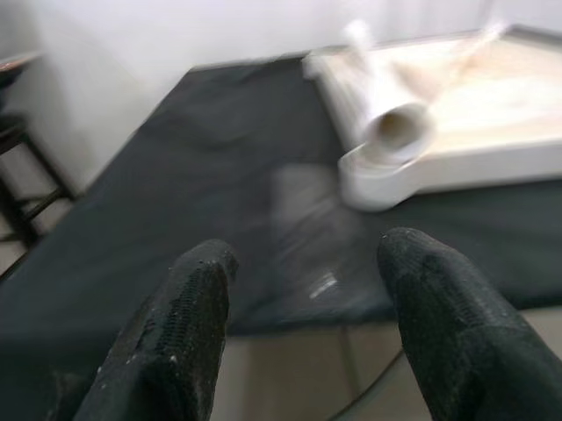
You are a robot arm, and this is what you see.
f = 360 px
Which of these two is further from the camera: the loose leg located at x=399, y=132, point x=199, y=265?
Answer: the loose leg located at x=399, y=132
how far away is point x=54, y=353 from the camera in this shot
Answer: 227 millimeters
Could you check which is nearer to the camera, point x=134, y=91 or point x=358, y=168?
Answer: point x=358, y=168
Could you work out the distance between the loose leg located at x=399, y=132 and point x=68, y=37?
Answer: 892 millimeters
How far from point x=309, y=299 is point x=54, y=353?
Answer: 167 millimeters
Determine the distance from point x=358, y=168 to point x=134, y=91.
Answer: 816 millimeters
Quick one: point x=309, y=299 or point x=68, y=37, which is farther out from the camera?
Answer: point x=68, y=37
